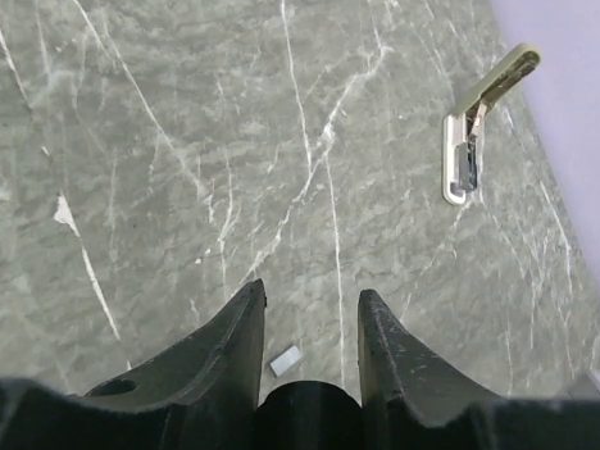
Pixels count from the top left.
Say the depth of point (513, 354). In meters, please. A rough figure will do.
I'd estimate 0.53 meters.

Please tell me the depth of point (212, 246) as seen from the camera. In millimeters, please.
Roughly 371 millimeters from the viewpoint.

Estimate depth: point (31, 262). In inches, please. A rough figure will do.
Approximately 12 inches.

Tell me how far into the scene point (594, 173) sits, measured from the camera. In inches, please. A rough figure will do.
Somewhere near 26 inches.

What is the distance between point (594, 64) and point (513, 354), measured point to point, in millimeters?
Around 396 millimeters, point to point.

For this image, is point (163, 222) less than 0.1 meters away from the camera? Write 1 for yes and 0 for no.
0

